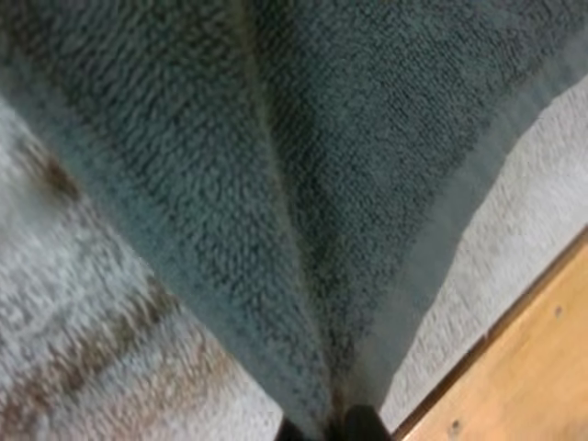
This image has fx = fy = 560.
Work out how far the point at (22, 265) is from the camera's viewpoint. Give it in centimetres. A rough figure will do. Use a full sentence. From the lens, the point at (22, 265) is about 13cm away.
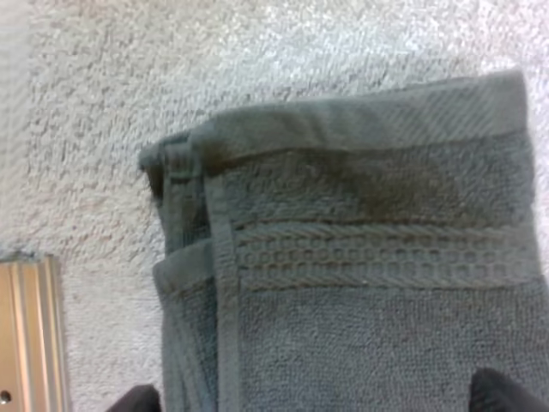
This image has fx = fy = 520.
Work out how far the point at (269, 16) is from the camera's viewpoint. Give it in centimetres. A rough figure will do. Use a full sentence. From the lens, the point at (269, 16) is about 17cm away.
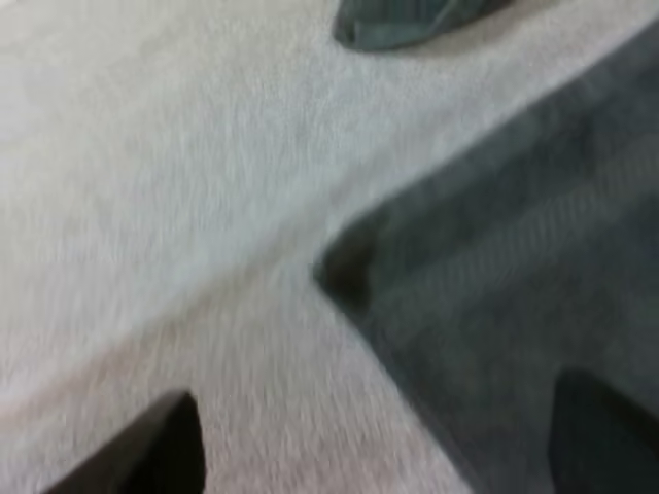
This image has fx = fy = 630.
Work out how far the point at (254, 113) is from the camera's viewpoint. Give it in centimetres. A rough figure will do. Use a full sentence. From the lens, the point at (254, 113) is about 31cm away.
